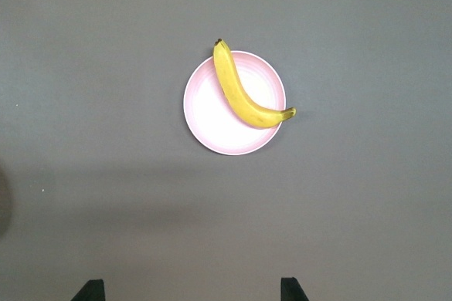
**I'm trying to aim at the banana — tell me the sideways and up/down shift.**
The planar move that aligns the end effector with the banana is 10.7 cm to the right and 12.0 cm up.

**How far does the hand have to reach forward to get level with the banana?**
Depth-wise, along the approach, the banana lies in front of the fingers by 41.6 cm.

